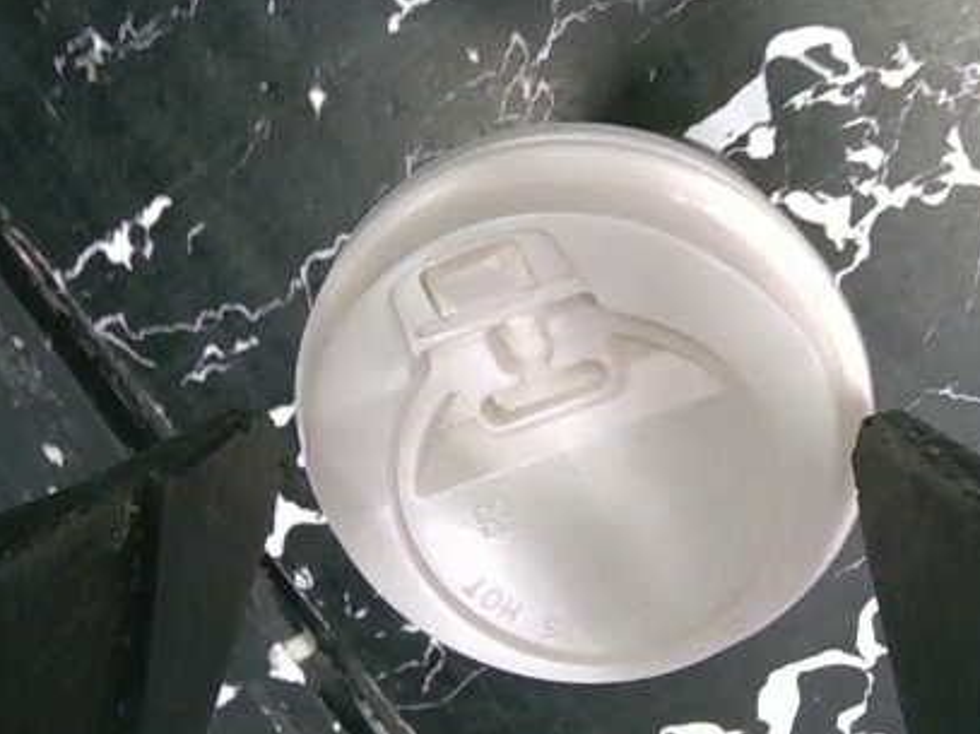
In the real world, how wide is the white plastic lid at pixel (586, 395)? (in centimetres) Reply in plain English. It's about 8.2 cm across.
